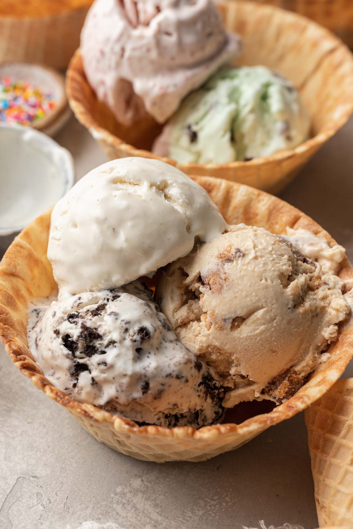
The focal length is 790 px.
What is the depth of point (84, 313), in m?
0.22
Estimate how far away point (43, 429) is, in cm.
25.7
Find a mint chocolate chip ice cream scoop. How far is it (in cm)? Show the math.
Location: (236, 119)
Endpoints: (154, 142), (301, 101)
Span in the image = √((301 − 154)² + (142 − 101)²) = 153 px
Actual span ≈ 6.0 cm
Distance from the camera = focal length × actual span / span in the image = 790 × 6.0 / 153 = 31.0 cm
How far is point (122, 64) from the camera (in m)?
0.30
